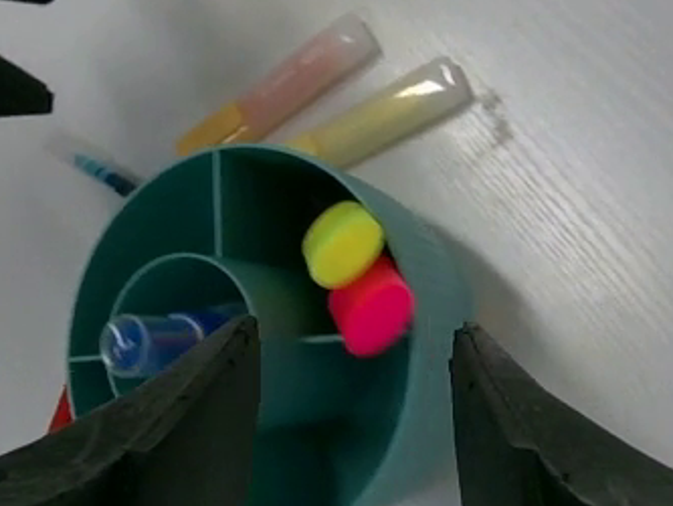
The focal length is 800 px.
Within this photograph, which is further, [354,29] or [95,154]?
[95,154]

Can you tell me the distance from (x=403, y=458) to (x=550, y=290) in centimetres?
10.7

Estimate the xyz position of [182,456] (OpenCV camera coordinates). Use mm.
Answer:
(-19, 25, 98)

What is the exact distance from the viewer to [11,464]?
83 mm

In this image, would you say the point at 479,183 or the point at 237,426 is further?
the point at 479,183

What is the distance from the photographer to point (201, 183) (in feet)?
1.03

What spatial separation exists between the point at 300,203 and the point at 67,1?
0.24m

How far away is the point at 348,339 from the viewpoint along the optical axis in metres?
0.24

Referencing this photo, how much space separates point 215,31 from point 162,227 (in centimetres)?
14.3

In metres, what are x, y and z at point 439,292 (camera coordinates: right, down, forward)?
(0.037, 0.014, 0.280)

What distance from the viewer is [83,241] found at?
451 millimetres

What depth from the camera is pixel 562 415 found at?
9.5cm

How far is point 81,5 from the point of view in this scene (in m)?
0.47

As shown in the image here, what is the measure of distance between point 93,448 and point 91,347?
0.25m

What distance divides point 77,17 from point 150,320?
0.31 m

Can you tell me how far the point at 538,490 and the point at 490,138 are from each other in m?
0.29

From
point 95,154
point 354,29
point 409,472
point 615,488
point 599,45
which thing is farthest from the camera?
point 95,154

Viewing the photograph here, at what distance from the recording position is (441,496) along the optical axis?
1.109 feet

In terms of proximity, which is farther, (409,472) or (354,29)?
(354,29)

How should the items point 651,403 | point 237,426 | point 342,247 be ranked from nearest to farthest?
point 237,426 < point 342,247 < point 651,403

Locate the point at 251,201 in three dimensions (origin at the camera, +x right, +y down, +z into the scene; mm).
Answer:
(-32, -20, 307)

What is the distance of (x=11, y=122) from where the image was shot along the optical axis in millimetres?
490

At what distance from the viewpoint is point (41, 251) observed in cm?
46.4
